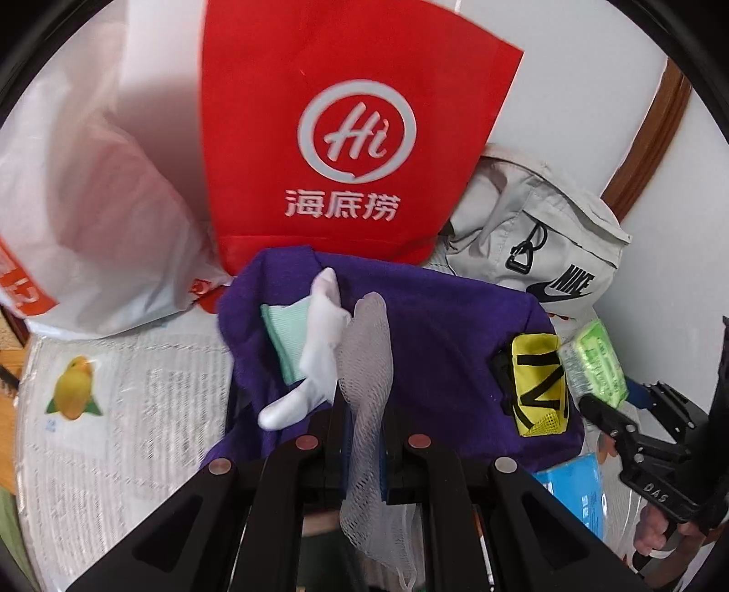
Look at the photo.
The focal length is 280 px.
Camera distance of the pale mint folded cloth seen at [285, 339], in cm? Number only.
22.2

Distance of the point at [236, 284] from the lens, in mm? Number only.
214

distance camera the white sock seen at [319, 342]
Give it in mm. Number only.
176

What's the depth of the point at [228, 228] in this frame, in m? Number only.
0.221

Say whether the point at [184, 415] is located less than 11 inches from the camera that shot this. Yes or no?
yes

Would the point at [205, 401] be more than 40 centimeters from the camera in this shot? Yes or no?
no

